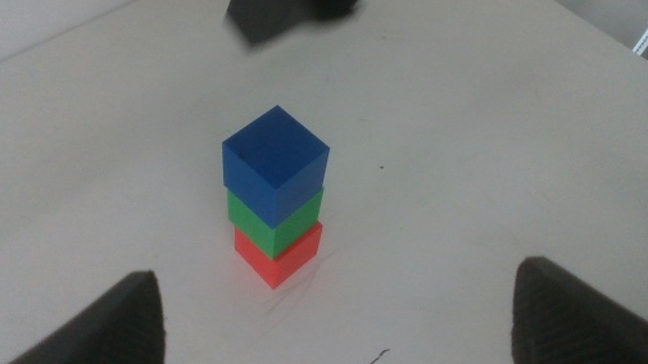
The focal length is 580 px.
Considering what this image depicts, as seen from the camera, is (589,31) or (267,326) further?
(589,31)

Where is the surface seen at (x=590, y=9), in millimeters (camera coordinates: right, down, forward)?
(393, -255, 849)

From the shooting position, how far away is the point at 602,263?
0.529m

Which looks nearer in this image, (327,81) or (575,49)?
(327,81)

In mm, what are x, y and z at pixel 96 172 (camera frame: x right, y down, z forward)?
(-218, -9, 561)

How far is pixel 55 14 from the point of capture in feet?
1.940

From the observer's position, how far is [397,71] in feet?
2.179

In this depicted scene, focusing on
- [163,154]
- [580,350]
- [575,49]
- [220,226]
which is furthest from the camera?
[575,49]

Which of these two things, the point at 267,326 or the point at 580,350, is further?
the point at 267,326

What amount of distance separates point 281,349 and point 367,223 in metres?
0.141

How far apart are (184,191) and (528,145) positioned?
0.354 m

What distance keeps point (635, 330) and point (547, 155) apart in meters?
0.549

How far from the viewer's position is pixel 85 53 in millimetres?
645

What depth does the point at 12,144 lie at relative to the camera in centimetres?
57.4

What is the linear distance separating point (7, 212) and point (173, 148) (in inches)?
6.20

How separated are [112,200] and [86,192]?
0.026 metres

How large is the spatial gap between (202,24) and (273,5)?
52.2 centimetres

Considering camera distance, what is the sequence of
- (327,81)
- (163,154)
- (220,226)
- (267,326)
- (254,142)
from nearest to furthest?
(254,142) → (267,326) → (220,226) → (163,154) → (327,81)

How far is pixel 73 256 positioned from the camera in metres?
0.505

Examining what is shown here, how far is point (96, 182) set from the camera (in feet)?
1.815

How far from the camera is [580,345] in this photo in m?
0.090

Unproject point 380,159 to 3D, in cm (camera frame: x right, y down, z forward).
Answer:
(5.7, -2.3, 58.8)

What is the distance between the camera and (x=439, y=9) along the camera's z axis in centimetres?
73.6
